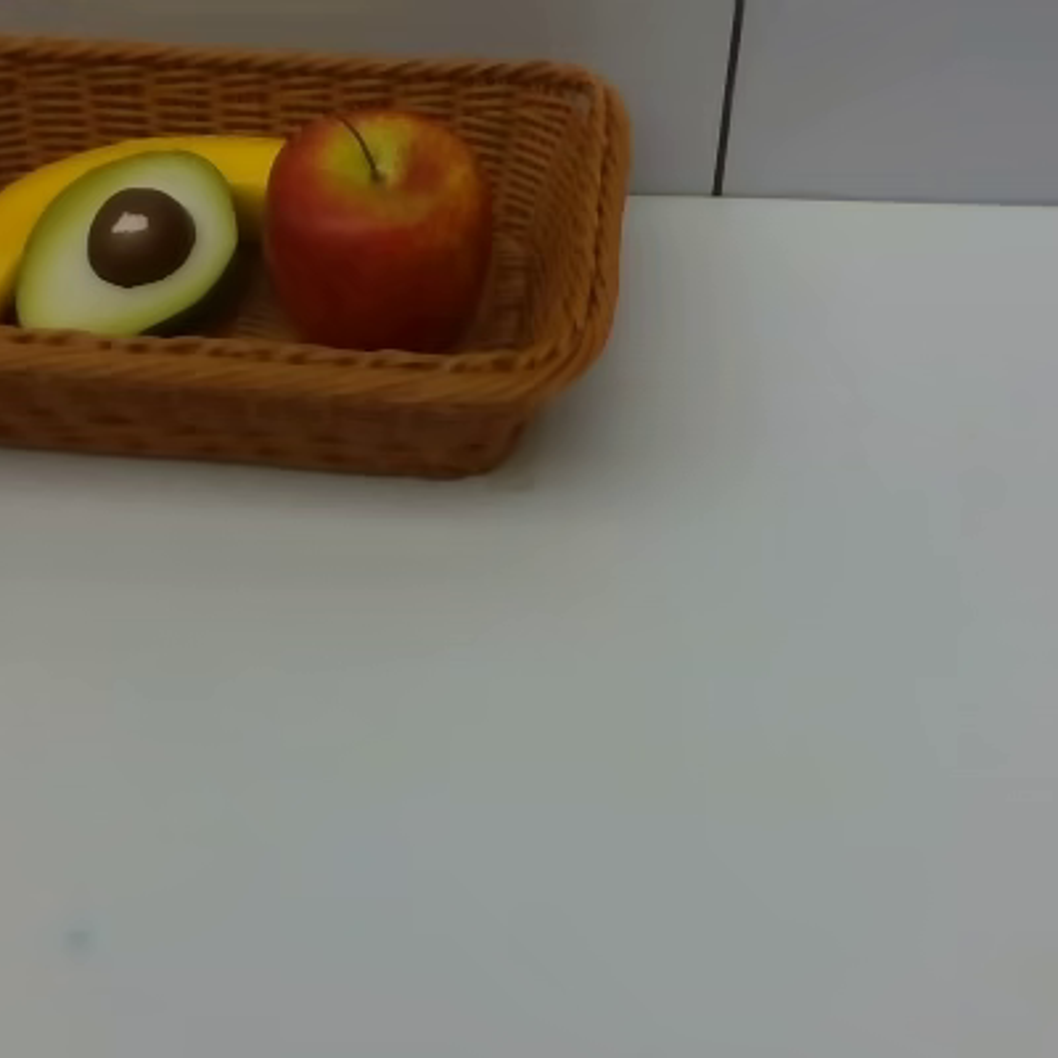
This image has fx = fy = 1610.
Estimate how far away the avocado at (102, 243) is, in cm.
57.8
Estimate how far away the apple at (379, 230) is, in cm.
55.8
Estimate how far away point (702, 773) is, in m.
0.489
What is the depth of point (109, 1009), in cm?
43.0
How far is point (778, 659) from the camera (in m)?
0.520
